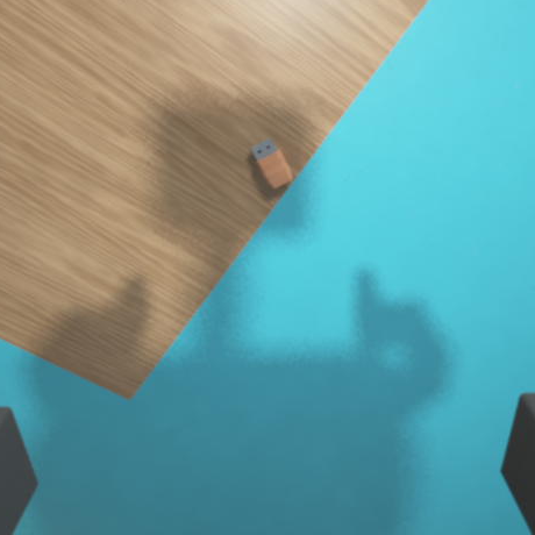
Prompt: Estimate the distance from the fingertips to point (259, 290).
Response: Roughly 0.266m

Prompt: In this image, is the plug less than 0.1m from the tips of the fingers? Answer yes or no.
Response: No

Prompt: right of the claw: point (141, 320)? Answer yes or no.
Response: No

